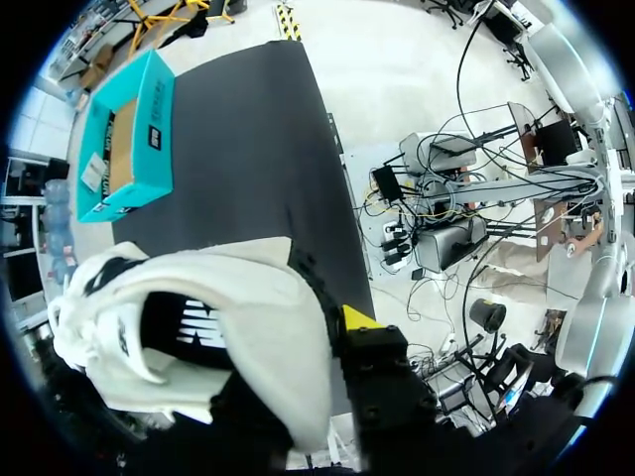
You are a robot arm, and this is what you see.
At what distance from the camera does the shoe at (249, 328) appear in feet?
Answer: 0.2
Estimate depth: the surface at (362, 171). (Unit: feet)
Answer: 3.8
Range to the surface at (397, 293) in feet?
Answer: 4.3
0.6 ft: is the surface at (260, 66) farther than that from the camera? True or false?
Answer: True.
how far past the surface at (347, 272) is the surface at (454, 315), depth-wise
(Unit: feet)
Answer: 3.0
Can you measure the shoe at (249, 328) to the surface at (454, 315) in feet?
Answer: 6.1
I'd like the distance from the camera to the surface at (444, 81). (Unit: feet)
Answer: 4.1
